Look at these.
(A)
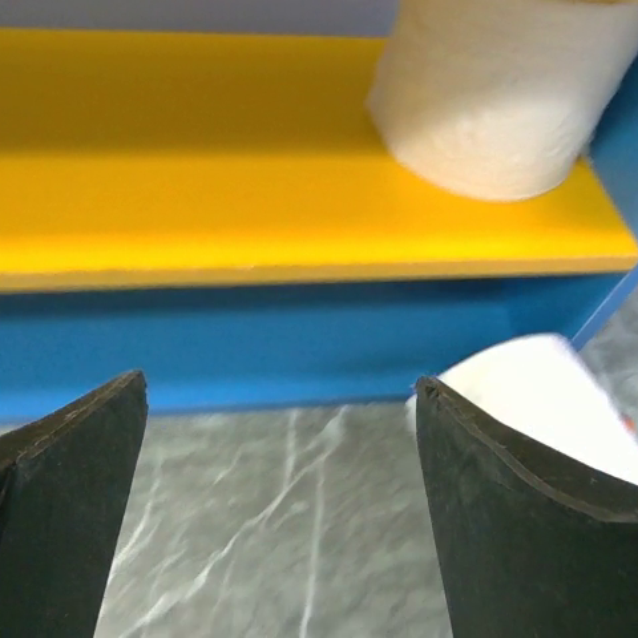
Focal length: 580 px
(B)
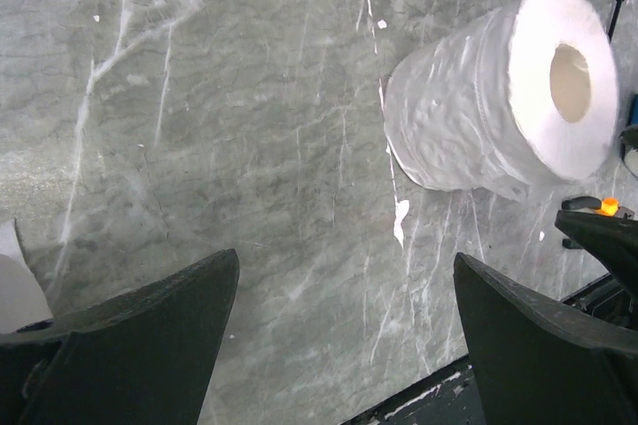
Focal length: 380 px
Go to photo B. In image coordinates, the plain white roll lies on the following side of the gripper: right.
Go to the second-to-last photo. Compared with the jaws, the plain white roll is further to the right in the image.
